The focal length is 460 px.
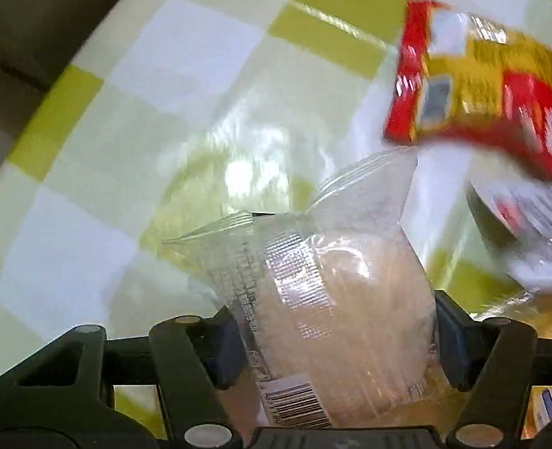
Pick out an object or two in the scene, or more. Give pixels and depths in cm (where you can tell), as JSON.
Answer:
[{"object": "checked tablecloth", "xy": [226, 25], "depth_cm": 19.5}, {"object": "clear-wrapped round bun", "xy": [340, 302]}]

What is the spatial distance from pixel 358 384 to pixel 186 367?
58 mm

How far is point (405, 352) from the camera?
124 mm

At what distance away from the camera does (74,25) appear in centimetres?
21.1

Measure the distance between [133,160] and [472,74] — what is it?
0.146 meters

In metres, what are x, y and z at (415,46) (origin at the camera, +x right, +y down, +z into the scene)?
(0.061, -0.079, 0.187)

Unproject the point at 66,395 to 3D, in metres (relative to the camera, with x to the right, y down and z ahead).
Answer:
(-0.037, 0.029, 0.070)

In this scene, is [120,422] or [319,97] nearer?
[120,422]

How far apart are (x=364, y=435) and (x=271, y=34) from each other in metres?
0.176

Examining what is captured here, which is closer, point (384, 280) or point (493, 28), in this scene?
point (384, 280)

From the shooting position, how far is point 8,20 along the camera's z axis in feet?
0.548

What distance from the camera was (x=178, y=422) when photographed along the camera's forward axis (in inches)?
2.67

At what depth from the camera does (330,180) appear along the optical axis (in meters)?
0.179

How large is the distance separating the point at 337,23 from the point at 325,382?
0.507 feet

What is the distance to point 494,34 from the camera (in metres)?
0.181

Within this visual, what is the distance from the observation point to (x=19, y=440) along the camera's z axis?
0.188 feet

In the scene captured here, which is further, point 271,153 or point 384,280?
point 271,153

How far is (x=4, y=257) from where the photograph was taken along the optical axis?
17.5 centimetres
